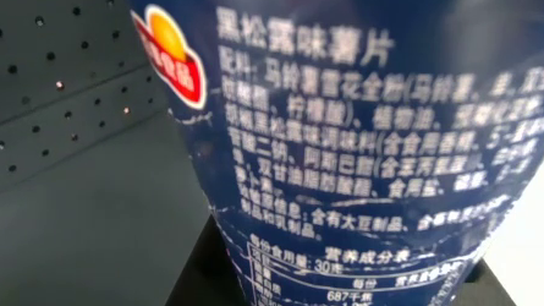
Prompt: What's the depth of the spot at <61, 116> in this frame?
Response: 30 cm.

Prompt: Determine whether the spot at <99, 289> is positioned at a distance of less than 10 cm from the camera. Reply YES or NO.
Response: NO.

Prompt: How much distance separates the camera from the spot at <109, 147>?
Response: 34 cm.

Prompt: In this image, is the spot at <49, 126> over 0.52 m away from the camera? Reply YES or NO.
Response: NO.

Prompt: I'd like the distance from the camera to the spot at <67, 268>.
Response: 26 cm.

